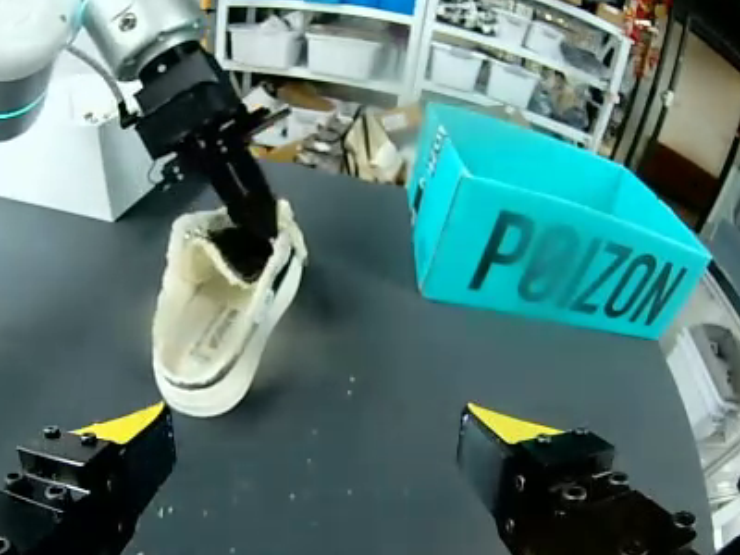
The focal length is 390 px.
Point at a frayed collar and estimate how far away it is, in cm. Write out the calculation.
Position in the image: (222, 309)
Opposite edges: (160, 291), (281, 316)
Span in pixels = √((281 - 160)² + (316 - 291)²) = 124 px
True span ≈ 10.5 cm
Depth = focal length · true span / span in pixels = 390 · 10.5 / 124 = 33.0 cm
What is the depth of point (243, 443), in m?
0.28
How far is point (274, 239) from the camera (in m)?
0.34
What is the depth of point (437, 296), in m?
0.43
